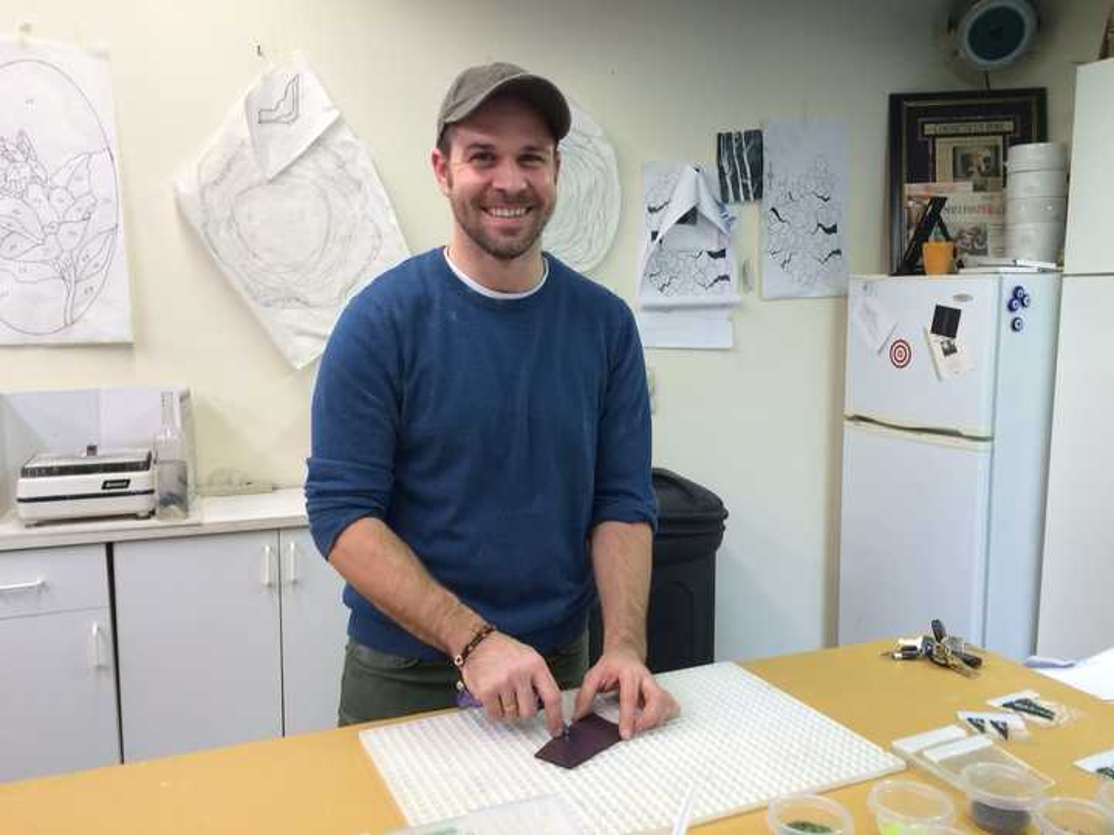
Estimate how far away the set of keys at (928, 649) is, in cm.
142.0
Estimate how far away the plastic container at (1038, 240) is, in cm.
281.8
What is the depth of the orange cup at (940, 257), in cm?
287.7
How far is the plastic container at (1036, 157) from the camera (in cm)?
282.8
